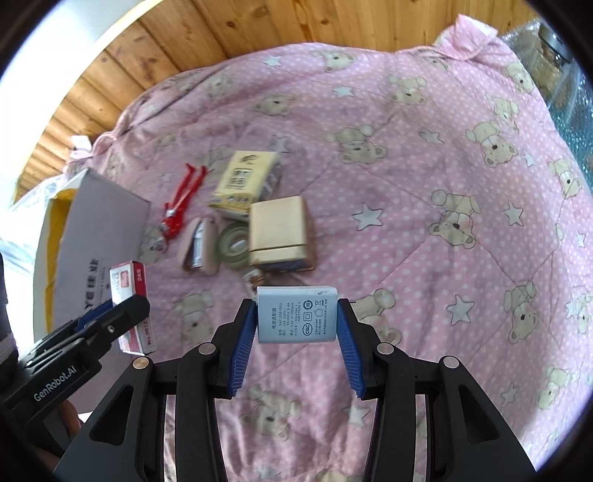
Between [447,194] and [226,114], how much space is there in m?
0.297

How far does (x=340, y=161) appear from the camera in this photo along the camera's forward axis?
0.220 metres

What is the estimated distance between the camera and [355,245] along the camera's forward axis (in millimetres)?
197

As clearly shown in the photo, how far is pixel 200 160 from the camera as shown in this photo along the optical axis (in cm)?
27.6

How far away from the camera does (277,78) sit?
26.2 centimetres

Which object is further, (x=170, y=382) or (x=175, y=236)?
(x=175, y=236)

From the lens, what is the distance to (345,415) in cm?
15.7

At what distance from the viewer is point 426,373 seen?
0.064m

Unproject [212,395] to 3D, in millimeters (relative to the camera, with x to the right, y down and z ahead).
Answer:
(-29, 53, 64)

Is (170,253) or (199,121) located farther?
(199,121)

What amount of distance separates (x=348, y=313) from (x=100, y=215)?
288 millimetres

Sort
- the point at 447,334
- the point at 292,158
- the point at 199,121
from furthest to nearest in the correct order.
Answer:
the point at 199,121, the point at 292,158, the point at 447,334

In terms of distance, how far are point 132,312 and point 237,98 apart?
1.019 ft

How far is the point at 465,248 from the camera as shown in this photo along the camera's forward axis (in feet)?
0.545

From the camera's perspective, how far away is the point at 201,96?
0.940 ft

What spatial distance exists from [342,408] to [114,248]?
1.028 feet

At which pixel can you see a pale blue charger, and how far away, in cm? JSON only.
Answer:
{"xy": [297, 315], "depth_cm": 11.4}

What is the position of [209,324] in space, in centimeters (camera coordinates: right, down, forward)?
(-8.6, 8.1, 21.4)
